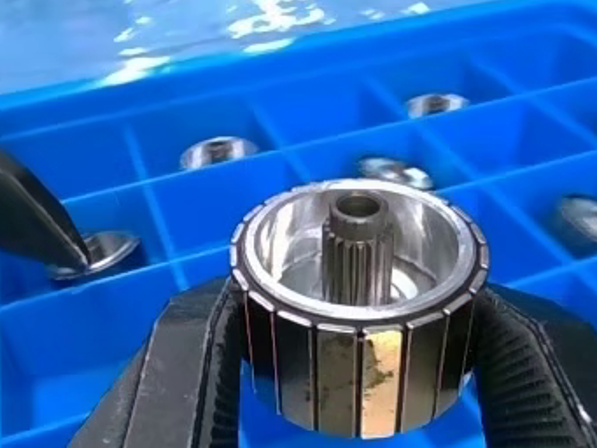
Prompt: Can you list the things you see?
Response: I see a cylindrical metal part with a splined centre shaft, black gripper fingers, a blue divided tray and several smaller shiny metal parts.

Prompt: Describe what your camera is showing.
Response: Black gripper fingers are around a ridged cylindrical metal part with a toothed shaft in its middle, above a blue compartment tray with other metal parts in some of its sections.

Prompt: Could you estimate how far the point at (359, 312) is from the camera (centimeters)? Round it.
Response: 9 centimetres

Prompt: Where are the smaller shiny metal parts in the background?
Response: They are in the compartments of the blue divided tray.

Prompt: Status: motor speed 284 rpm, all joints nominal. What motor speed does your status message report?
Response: The status message reports a motor speed of 284 rpm.

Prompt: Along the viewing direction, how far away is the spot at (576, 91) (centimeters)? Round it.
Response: 30 centimetres

